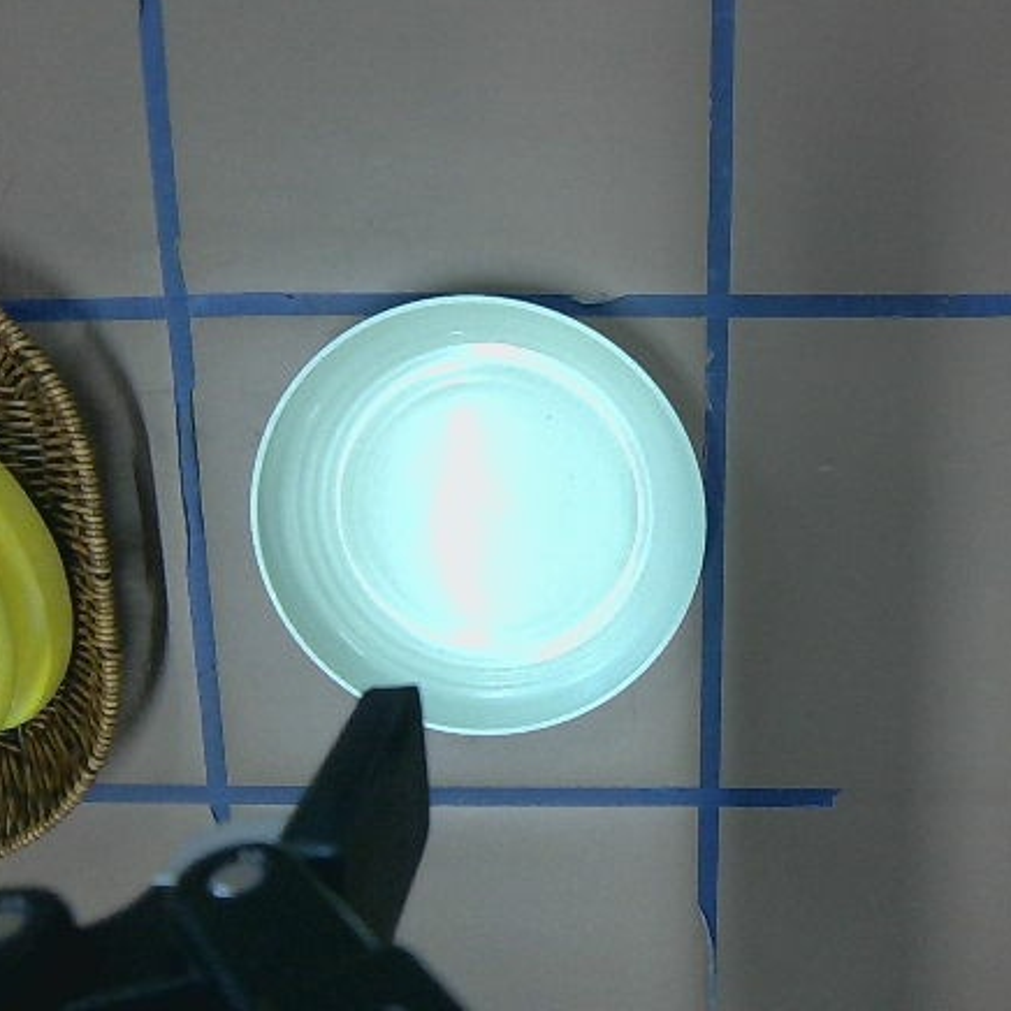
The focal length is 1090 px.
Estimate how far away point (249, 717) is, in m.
0.515
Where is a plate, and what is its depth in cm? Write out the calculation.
Pixel: (478, 483)
Opposite edges: (270, 420), (687, 605)
Apparent span = sqrt((687 - 270)^2 + (605 - 420)^2) = 456 px
Physical span ≈ 19.7 cm
Distance = focal length * physical span / apparent span = 1090 * 19.7 / 456 = 47.1 cm
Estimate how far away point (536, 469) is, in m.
0.483
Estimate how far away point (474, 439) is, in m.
0.480
